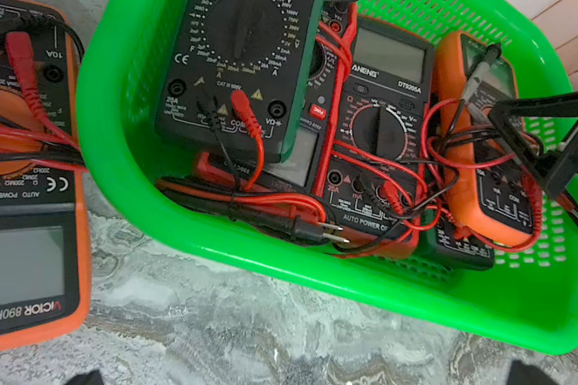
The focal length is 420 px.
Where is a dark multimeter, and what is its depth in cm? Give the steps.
Pixel: (247, 33)
Opposite edges: (186, 4), (315, 38)
Span in pixels = sqrt((315 - 186)^2 + (38 - 4)^2) = 133 px
Real span: about 7.5 cm
Distance = focal length * real span / span in pixels = 420 * 7.5 / 133 = 23.7 cm
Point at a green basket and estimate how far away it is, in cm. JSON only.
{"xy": [528, 303], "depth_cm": 32.4}
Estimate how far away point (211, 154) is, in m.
0.238
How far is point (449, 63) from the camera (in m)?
0.353
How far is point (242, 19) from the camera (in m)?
0.237
